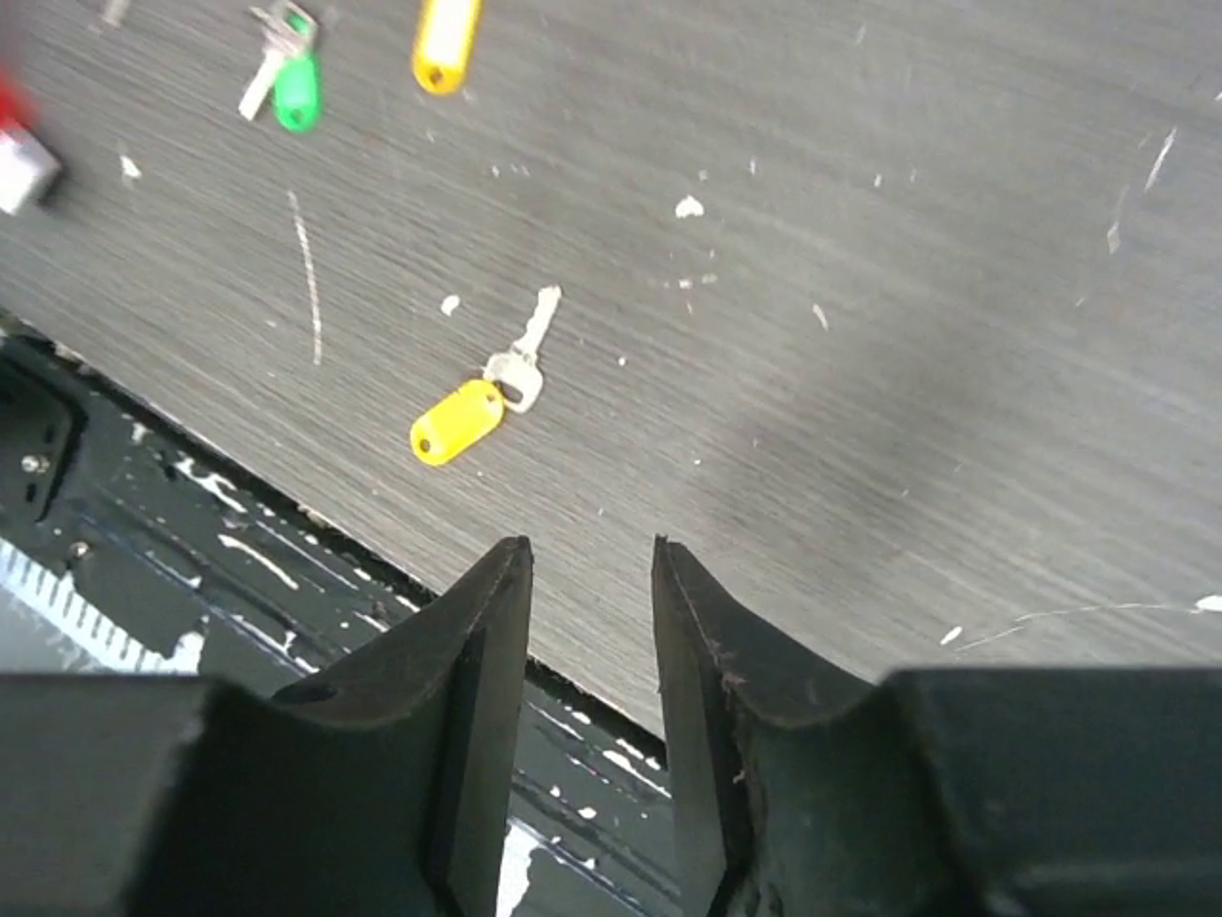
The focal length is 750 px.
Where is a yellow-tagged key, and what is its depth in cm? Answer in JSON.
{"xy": [468, 411], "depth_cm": 31.0}
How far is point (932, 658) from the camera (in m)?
0.270
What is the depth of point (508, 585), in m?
0.118
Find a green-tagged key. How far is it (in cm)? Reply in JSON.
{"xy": [298, 81], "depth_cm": 32.8}
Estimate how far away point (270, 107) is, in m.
0.336
